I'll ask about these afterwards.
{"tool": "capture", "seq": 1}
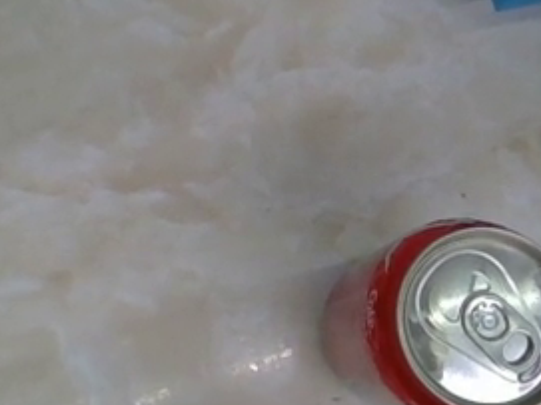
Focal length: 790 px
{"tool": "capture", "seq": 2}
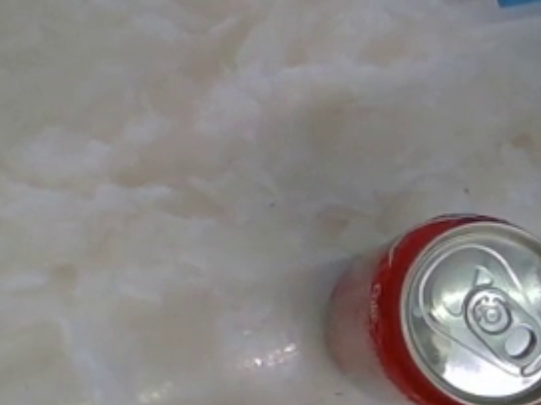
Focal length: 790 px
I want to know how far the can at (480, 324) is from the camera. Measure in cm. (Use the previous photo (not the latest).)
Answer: About 23.6 cm
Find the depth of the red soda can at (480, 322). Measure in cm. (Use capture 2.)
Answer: About 23.7 cm
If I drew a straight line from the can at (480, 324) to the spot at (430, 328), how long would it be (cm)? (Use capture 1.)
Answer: About 1.5 cm
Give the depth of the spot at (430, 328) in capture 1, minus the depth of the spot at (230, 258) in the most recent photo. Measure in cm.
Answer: -11.6 cm
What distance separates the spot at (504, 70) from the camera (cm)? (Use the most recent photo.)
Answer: About 37.9 cm
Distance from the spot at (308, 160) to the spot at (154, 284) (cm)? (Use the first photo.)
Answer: About 8.9 cm
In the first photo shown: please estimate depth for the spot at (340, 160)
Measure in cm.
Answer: About 36.3 cm
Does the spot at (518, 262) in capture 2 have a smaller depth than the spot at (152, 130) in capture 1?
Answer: Yes
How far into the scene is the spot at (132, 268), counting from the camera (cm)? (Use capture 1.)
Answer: About 34.4 cm
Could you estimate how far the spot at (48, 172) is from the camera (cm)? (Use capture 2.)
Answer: About 35.1 cm
